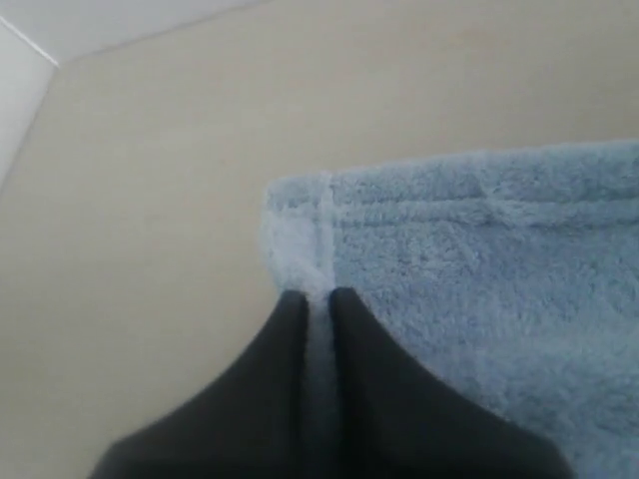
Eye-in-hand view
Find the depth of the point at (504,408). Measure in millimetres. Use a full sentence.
In camera coordinates, the point at (504,408) has a depth of 191 millimetres.
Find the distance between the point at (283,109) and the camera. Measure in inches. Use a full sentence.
The estimated depth of the point at (283,109) from the camera is 13.8 inches.
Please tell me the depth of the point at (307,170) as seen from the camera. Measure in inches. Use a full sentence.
The distance between the lens and the point at (307,170) is 12.3 inches.
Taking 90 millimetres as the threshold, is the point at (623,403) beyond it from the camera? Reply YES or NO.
YES
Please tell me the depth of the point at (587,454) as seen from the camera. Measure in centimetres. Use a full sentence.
Relative to the camera, the point at (587,454) sits at a depth of 17.6 centimetres.
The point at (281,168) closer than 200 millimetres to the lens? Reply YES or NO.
NO
